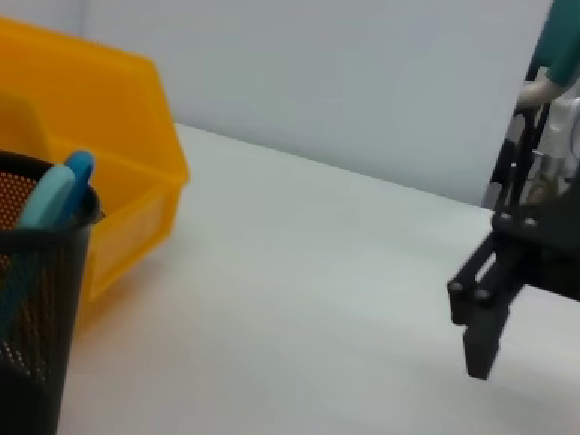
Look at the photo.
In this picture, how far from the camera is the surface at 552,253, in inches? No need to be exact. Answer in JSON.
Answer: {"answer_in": 14}
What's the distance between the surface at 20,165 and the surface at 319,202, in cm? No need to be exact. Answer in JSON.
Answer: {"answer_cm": 39}
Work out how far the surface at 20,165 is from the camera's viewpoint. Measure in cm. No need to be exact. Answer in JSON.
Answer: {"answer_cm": 36}
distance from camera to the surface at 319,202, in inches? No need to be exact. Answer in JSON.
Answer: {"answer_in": 29}
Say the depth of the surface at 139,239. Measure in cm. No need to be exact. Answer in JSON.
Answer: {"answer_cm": 48}
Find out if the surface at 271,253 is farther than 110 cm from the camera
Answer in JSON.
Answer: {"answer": false}
